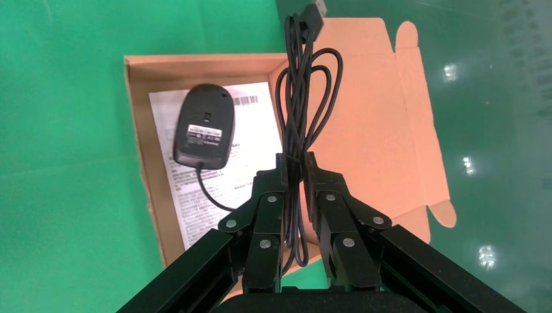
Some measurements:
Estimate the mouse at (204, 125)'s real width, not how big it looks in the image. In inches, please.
about 2.3 inches
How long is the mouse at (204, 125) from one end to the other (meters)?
about 0.096 meters
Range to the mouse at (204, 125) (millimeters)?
about 303 millimeters
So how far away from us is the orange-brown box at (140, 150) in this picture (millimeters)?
about 289 millimeters
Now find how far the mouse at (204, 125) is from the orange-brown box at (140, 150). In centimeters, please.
about 6.9 centimeters
